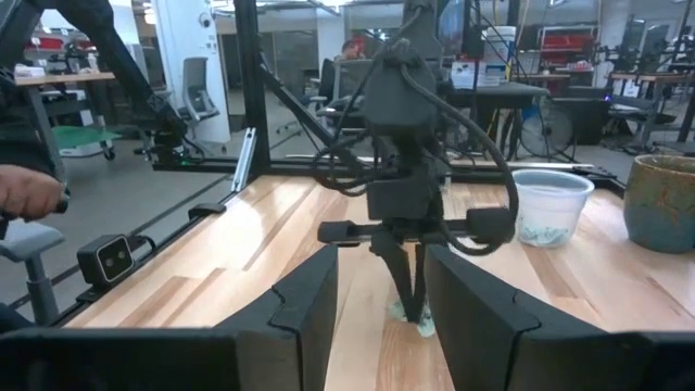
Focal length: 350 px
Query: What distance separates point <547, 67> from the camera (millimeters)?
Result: 3656 mm
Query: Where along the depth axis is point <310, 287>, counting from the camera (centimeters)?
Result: 7.6 cm
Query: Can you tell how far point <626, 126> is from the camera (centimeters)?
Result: 371.5 cm
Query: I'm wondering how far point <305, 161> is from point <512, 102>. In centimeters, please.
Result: 93.3 cm
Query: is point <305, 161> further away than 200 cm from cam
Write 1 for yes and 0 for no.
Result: 0
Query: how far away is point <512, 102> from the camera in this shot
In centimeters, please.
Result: 135.4 cm
